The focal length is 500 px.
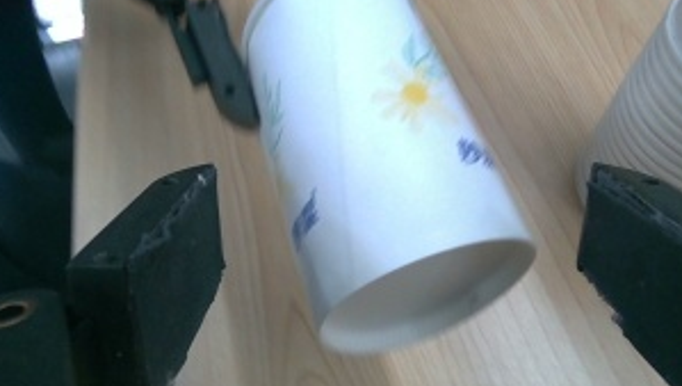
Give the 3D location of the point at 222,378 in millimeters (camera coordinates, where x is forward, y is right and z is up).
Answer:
(216, -50, -78)

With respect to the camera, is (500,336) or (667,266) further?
(500,336)

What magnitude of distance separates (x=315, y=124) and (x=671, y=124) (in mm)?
133

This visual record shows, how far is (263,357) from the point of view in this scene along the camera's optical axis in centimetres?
21.8

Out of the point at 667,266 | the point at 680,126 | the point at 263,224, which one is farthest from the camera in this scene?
the point at 263,224

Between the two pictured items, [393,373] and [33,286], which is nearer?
[393,373]

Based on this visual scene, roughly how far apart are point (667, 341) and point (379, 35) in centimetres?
8.9

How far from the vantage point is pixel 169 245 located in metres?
0.076

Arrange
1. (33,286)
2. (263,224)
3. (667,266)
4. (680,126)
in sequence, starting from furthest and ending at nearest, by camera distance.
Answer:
1. (33,286)
2. (263,224)
3. (680,126)
4. (667,266)

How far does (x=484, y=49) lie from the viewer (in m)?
0.294

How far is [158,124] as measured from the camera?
286 millimetres

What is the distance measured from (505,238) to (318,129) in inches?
1.92

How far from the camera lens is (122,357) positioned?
0.227 feet

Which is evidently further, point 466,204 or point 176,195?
point 466,204

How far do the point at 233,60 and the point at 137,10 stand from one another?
23.9 cm

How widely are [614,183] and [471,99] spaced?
7.87 inches

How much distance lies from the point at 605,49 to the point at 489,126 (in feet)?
0.310

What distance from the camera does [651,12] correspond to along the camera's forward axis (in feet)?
0.980

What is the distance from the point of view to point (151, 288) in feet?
0.233

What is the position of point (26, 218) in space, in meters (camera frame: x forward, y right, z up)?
(0.311, -0.194, -0.015)

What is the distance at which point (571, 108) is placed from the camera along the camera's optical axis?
26.8 centimetres

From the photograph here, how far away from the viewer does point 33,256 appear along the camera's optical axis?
0.965ft

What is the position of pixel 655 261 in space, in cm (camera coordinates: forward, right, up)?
(7.5, 4.8, -1.0)
